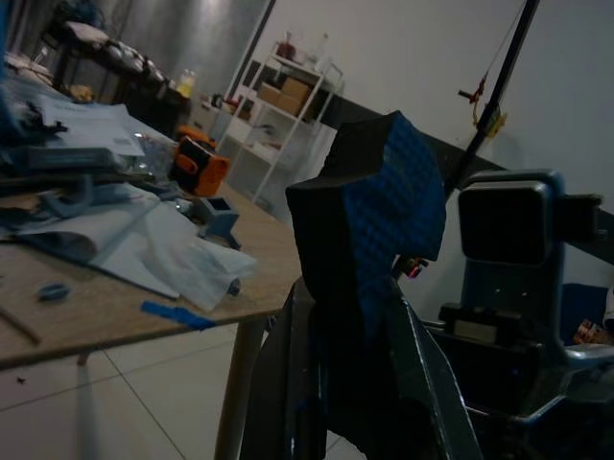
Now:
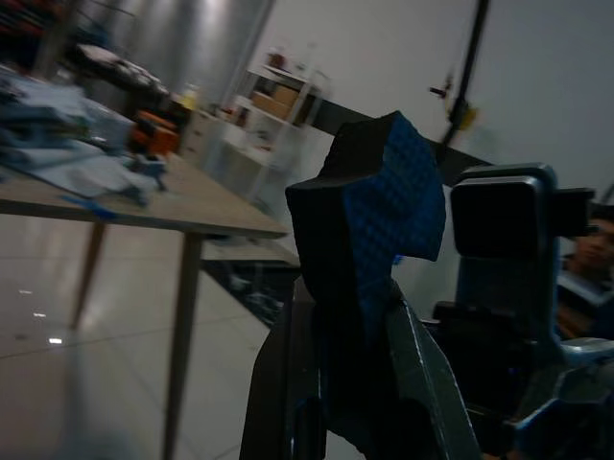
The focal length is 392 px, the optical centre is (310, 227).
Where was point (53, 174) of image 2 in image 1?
[120, 257]
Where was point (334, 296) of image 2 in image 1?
on the gripper
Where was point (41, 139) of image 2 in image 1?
[93, 196]
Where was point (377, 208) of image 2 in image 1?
on the gripper
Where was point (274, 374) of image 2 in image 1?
on the gripper
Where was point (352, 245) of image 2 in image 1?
on the gripper
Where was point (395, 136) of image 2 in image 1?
on the gripper
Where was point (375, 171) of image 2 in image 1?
on the gripper
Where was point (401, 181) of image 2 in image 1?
on the gripper
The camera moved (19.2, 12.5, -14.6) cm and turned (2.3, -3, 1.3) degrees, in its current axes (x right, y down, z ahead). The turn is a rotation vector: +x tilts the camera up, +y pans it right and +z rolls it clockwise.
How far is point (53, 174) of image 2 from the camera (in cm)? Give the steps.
Match in image 1: (120, 257)
Lens distortion: small
Corrected for the turn = (120, 257) rotated by (-2.3, 3, -1.3) degrees = (145, 276)
Parallax in y = 276 - 174 = 102 px
Pixels from centre = 276 - 227 = 49 px
Depth = (focal length * move down - pixels from centre * move ahead) / parallax = (392 * 12.5 - 49 * (-14.6)) / 102 = (4900 - (-715.4)) / 102 = 5615.4 / 102 = 55.1 cm
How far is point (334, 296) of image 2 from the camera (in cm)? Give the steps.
Match in image 1: it moves with the camera, so can't triangulate
Depth ≈ 7.3 cm
